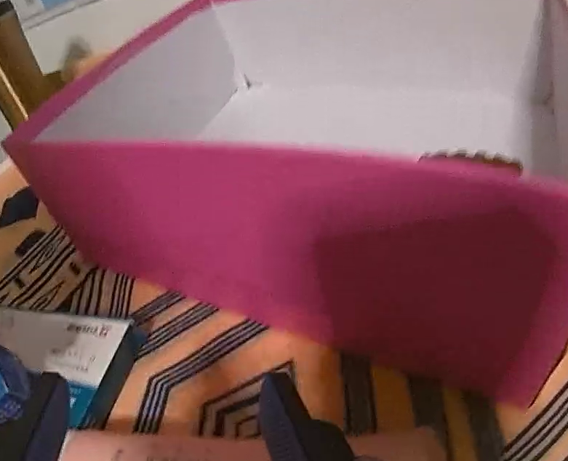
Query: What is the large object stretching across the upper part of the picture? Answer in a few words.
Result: An open box
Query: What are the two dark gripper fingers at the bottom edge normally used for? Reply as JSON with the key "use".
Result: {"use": "grasping and holding objects"}
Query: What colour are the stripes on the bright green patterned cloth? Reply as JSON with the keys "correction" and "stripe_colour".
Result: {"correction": "the patterned cloth is orange, not bright green", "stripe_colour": "dark, close to black"}
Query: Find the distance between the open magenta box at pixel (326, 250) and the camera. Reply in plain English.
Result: Close to 150 millimetres.
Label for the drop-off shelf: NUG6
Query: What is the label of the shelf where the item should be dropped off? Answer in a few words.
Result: NUG6
